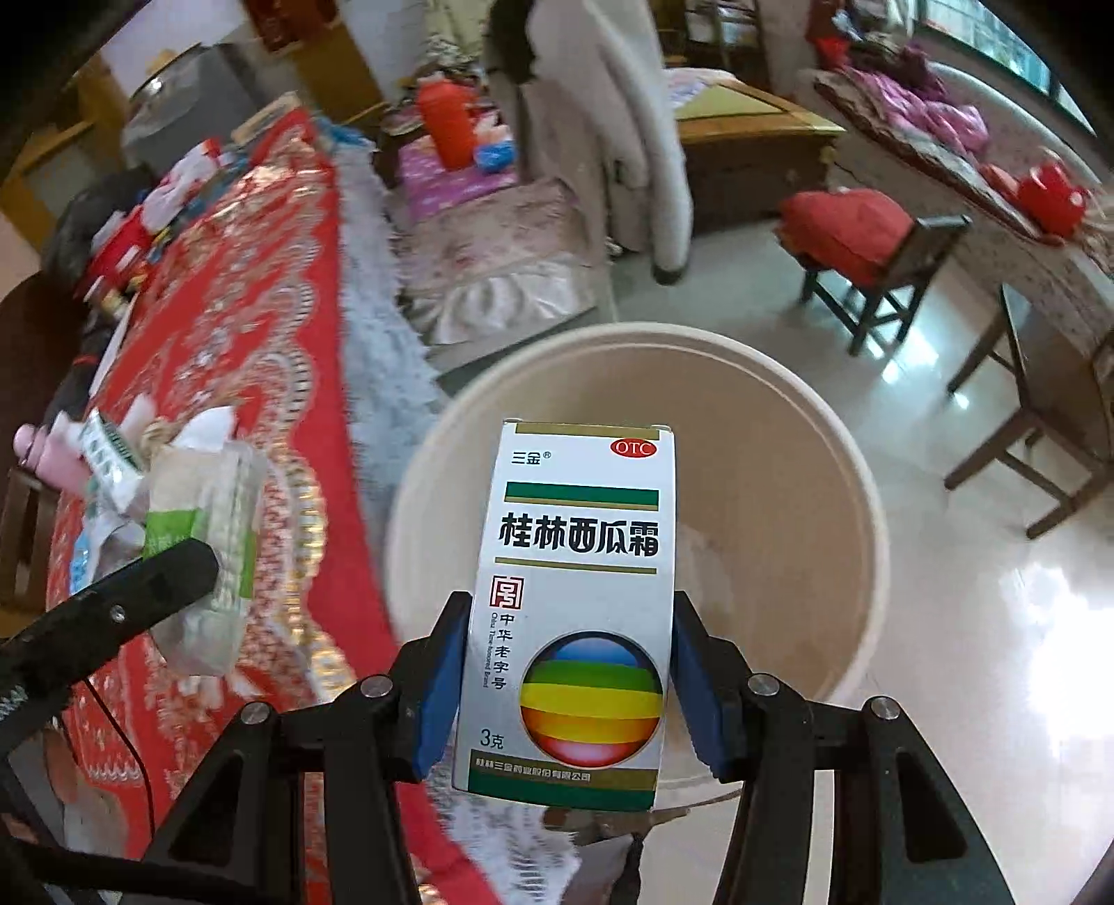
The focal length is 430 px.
Edge to edge, how wide is the white-green carton?
(a) 102 mm
(b) 47 mm
Answer:
b
